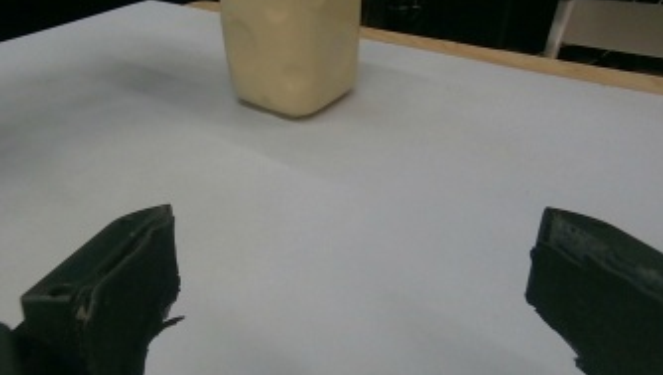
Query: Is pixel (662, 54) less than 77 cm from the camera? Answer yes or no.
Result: No
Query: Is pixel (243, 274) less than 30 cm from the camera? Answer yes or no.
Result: Yes
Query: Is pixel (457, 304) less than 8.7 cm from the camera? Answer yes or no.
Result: No
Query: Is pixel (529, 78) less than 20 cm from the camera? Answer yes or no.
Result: No
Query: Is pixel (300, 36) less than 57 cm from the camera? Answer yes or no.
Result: Yes
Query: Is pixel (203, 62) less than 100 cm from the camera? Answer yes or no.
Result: Yes
